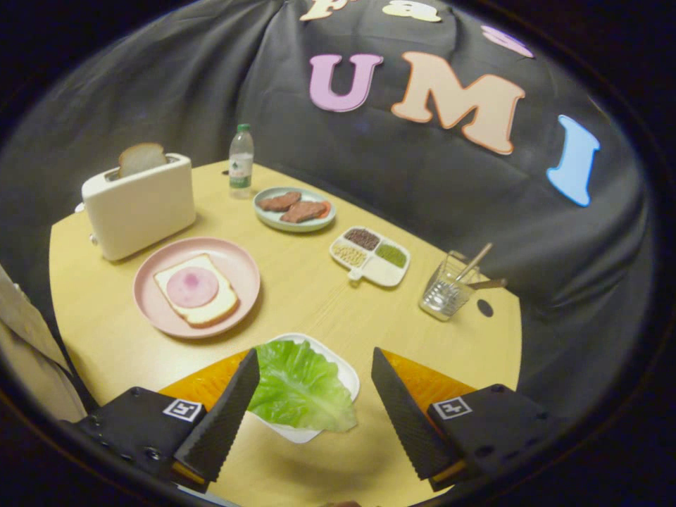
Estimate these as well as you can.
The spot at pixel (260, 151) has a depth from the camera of 35.3 in.
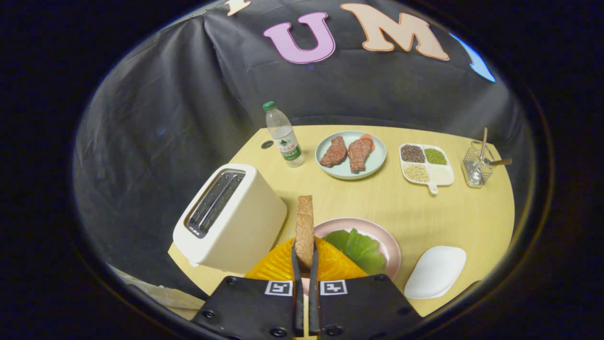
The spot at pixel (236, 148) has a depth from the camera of 34.0 in.
